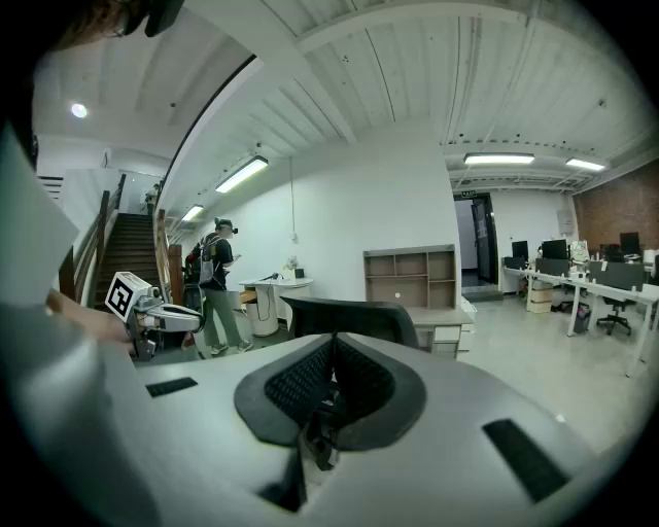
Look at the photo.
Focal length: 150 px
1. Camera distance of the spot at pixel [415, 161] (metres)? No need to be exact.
Looks like 1.46 metres.
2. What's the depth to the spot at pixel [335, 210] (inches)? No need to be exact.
It's 76 inches away.
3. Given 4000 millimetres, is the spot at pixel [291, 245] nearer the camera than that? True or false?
true
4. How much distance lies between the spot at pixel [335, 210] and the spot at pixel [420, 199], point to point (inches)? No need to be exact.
~40 inches
